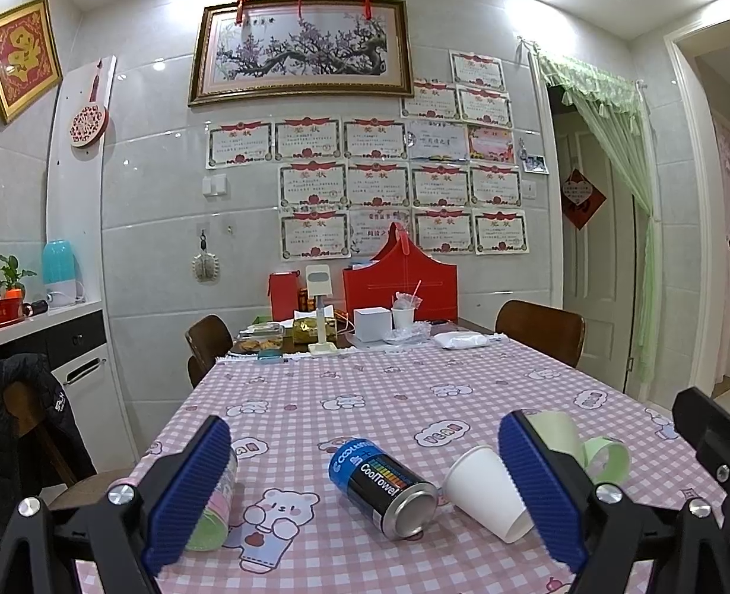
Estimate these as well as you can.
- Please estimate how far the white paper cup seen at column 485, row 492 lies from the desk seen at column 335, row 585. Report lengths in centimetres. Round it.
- 16 centimetres
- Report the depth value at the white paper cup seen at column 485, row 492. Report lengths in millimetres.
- 288 millimetres
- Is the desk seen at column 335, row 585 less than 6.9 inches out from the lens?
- no
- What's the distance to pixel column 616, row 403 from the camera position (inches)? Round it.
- 21 inches
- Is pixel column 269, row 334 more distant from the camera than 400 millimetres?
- yes
